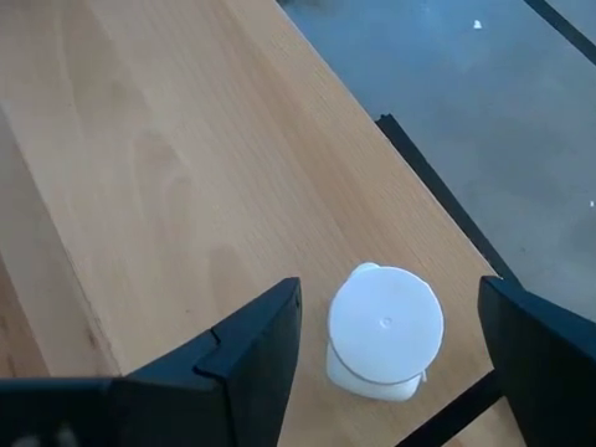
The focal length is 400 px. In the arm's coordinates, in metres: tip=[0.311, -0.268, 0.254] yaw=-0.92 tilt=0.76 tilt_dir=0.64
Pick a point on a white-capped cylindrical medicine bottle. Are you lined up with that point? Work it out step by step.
White-capped cylindrical medicine bottle: at (384, 332)
Spot straight below the gripper: (388, 312)
Gap right in the picture ≈ -0.002 m
Gap up in the picture ≈ -0.006 m
Picture right, in the arm's axes = (cos(yaw), sin(yaw)) = (cos(-0.92), sin(-0.92)) = (0.606, -0.796)
Picture up, in the arm's axes = (-sin(yaw), cos(yaw)) = (0.796, 0.606)
Move = gap right × picture right + gap up × picture up = -0.002 × (0.606, -0.796) + (-0.006) × (0.796, 0.606) = (-0.006, -0.002) m
New position = tip + move = (0.311, -0.268) + (-0.006, -0.002) = (0.305, -0.270) m
Distance to move = √((-0.006)² + (-0.002)²) = 0.006 m
Lined up (within 0.02 m)? 0.006 < 0.02, so yes
